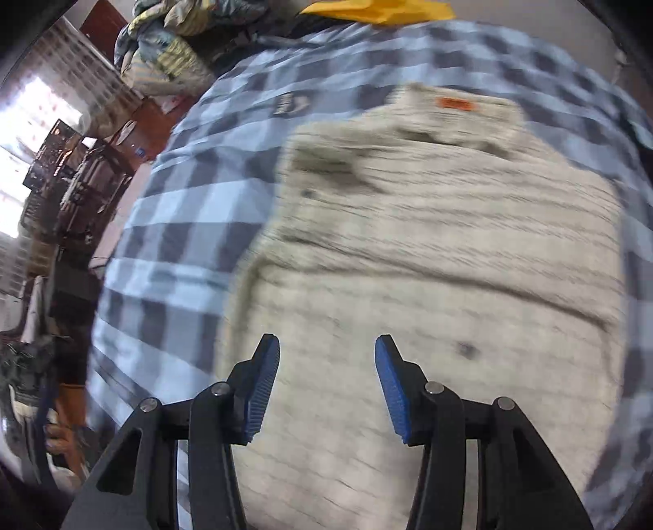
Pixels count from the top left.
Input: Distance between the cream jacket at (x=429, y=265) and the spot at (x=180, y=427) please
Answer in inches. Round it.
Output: 10 in
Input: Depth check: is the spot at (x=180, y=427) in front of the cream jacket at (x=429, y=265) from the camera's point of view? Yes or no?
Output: yes
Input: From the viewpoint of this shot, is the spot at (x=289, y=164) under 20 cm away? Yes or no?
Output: no
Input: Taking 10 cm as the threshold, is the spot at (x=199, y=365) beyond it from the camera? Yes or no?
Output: yes
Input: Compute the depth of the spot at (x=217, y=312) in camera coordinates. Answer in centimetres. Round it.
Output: 32 cm
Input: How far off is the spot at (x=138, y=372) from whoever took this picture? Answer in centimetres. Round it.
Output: 33 cm
